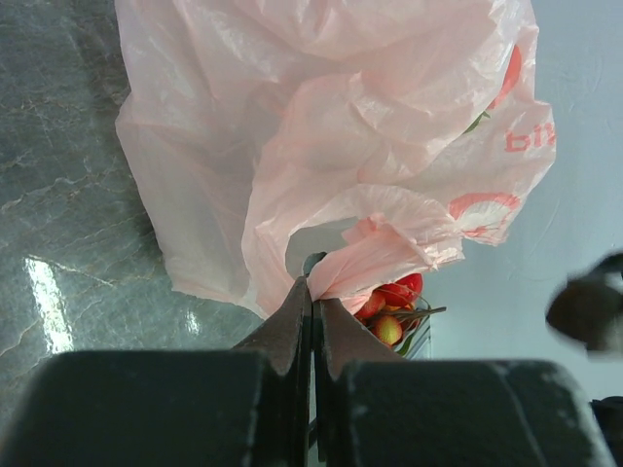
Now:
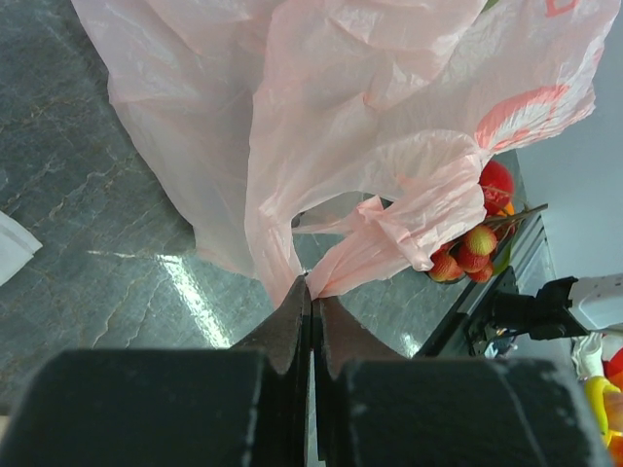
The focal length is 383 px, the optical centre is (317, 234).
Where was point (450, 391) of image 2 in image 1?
on the gripper
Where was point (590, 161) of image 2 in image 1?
[476, 280]
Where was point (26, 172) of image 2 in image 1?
out of view
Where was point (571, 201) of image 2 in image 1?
[456, 309]
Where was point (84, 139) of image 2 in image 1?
[65, 144]
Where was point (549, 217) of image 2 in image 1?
[437, 319]
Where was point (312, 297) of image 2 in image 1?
on the gripper
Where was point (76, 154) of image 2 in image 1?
[52, 155]
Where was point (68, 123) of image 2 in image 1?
[55, 124]
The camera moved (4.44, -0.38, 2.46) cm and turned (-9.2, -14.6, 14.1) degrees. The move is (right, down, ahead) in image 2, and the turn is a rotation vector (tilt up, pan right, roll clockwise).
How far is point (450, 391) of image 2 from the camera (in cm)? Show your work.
Same point in image 1: it moves with the camera, so can't triangulate
Depth ~ 3.1 cm
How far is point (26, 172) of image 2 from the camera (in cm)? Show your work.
Same point in image 1: out of view, so can't triangulate
Depth ~ 25.1 cm
